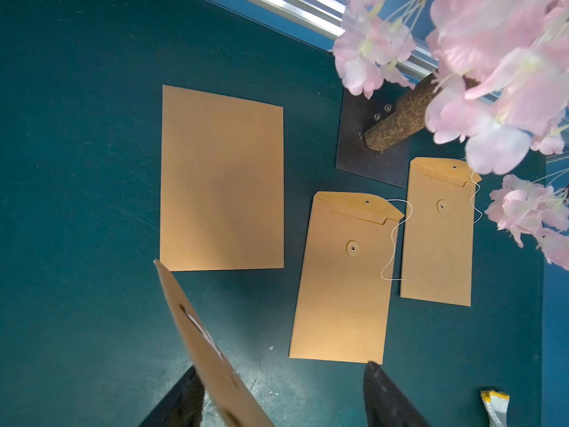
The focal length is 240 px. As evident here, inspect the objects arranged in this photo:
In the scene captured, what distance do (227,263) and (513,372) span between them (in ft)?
2.046

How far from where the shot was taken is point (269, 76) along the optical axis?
15.19 inches

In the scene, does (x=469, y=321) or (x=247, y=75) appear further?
(x=469, y=321)

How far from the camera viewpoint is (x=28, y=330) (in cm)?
26.0

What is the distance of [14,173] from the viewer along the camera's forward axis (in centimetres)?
27.7

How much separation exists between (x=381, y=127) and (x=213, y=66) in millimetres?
263

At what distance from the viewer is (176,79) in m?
0.344

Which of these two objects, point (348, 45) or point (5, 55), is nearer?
point (348, 45)

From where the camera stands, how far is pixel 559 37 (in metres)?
0.089

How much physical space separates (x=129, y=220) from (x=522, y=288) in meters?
0.756

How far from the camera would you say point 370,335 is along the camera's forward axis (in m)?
0.382

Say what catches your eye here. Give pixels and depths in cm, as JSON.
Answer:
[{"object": "dark base plate", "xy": [361, 148], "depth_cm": 41.9}]

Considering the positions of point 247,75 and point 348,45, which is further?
point 247,75

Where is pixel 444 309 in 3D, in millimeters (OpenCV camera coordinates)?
(301, 169, 437)

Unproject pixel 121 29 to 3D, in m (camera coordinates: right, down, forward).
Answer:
(-0.214, -0.224, 0.332)

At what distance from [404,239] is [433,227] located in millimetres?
71

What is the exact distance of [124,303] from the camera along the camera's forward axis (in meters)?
0.290

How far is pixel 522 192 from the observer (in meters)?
0.239
